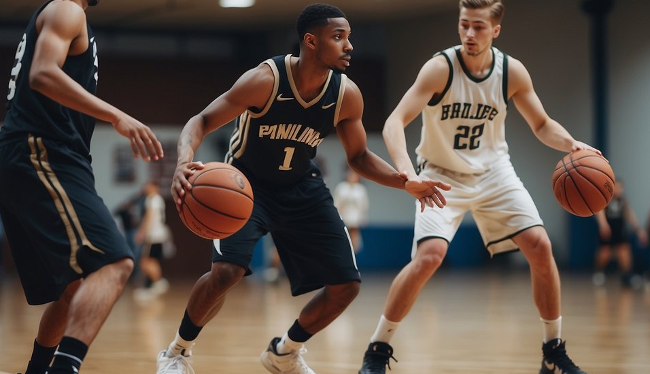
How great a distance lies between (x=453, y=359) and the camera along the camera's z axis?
659cm

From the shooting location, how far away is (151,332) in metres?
8.67

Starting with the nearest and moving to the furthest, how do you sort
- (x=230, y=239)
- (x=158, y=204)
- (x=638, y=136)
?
(x=230, y=239) → (x=158, y=204) → (x=638, y=136)

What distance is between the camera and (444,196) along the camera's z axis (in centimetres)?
544

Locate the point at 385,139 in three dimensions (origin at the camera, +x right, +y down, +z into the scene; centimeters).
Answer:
(30, -24, 529)

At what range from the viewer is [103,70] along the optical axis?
73.1 feet

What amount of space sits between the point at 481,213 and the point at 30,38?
8.29 ft

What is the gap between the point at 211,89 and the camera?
23058mm

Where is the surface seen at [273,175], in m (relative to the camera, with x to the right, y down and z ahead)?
(-0.25, -0.06, 5.04)

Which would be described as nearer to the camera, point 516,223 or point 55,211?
point 55,211

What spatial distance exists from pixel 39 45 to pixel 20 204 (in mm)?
625

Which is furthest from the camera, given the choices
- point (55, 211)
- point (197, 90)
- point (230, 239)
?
point (197, 90)

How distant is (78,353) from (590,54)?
55.6 ft

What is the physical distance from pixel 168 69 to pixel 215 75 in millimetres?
1043

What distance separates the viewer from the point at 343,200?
1853cm

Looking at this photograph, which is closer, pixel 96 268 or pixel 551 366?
pixel 96 268

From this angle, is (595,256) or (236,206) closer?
(236,206)

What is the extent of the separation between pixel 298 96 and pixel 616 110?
15.4 metres

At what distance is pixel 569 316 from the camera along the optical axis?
10.2 metres

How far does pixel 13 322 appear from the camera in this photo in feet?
32.1

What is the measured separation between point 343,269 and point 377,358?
22.4 inches

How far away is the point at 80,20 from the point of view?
4.06 m

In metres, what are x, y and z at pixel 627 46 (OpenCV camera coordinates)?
(5.41, -2.51, 18.84)
